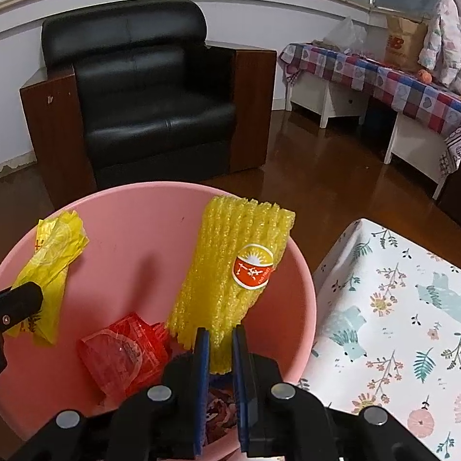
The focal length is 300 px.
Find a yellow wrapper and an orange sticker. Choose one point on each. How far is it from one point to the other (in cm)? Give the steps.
Yellow wrapper: pixel (242, 236), depth ~ 12.2 cm
Orange sticker: pixel (252, 266), depth ~ 11.5 cm
Gap in the image plane ~ 1.3 cm
Depth gap = 12.2 - 11.5 = 0.7 cm
Distance = sqrt(gap in the image plane**2 + depth gap**2) = sqrt(1.3**2 + 0.7**2) = 1.5 cm
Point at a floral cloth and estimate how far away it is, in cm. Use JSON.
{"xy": [413, 338], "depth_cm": 18.4}
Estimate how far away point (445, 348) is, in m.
0.176
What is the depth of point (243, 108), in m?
1.018
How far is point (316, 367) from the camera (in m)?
0.167
